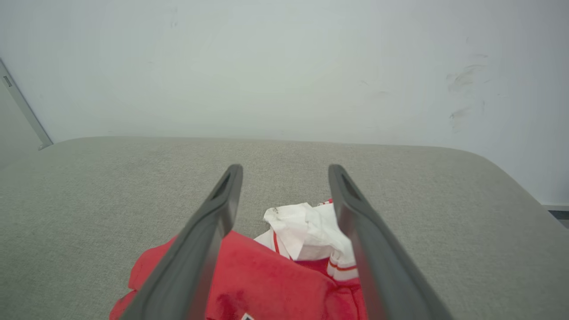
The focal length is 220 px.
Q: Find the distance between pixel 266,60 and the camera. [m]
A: approximately 0.563m
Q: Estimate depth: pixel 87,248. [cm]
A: approximately 26.4cm
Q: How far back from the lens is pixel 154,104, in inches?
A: approximately 26.8in
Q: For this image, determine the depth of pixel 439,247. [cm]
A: approximately 25.1cm
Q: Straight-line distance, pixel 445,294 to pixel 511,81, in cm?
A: approximately 58.2cm
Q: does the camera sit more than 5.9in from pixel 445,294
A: yep
